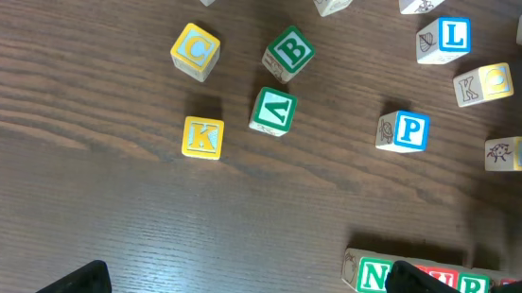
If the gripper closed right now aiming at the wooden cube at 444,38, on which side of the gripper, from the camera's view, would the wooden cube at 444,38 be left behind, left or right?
Right
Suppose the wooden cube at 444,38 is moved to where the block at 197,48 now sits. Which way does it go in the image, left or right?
Left
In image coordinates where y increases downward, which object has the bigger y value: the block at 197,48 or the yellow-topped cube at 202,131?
The yellow-topped cube
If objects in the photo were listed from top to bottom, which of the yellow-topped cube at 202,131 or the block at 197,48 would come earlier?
The block
